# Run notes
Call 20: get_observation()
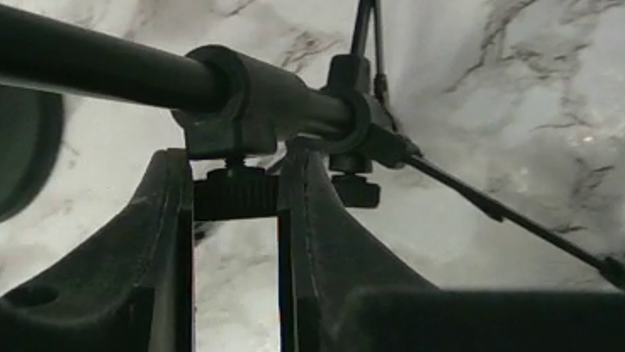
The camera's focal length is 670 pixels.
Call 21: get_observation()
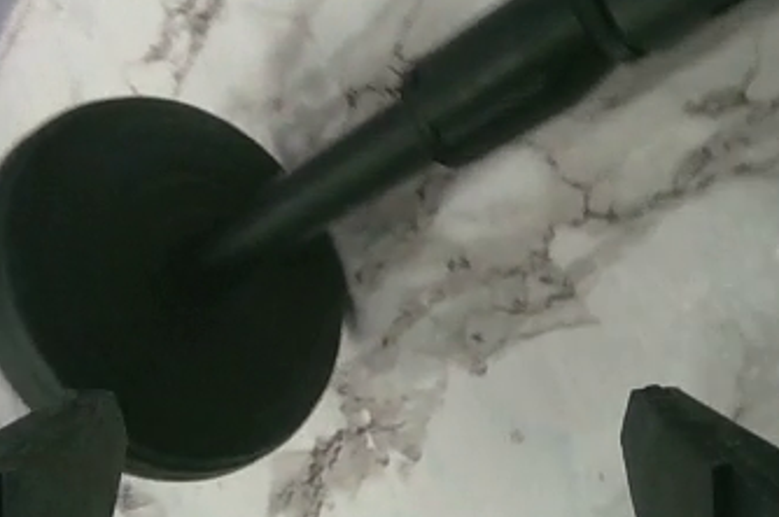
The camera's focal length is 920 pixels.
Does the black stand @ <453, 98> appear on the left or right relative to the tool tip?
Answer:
right
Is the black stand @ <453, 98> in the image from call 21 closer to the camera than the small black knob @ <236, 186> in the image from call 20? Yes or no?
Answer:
No.
